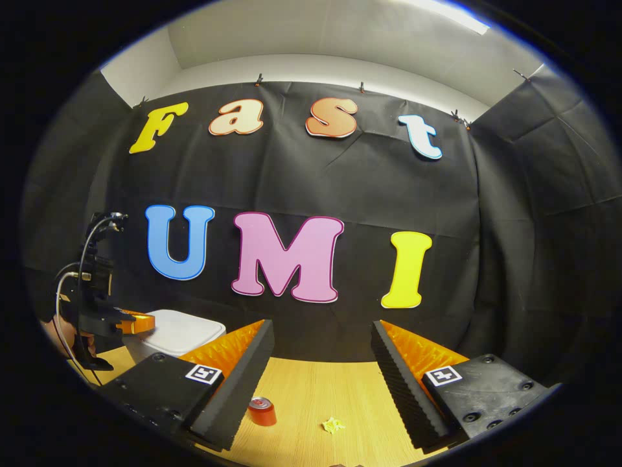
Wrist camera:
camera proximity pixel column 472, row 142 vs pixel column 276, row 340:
Pixel column 276, row 340
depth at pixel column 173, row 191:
62cm
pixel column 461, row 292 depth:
62cm
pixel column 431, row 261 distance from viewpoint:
62cm
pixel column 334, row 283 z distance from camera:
60cm
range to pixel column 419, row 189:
65cm
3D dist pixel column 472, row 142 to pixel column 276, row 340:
139cm
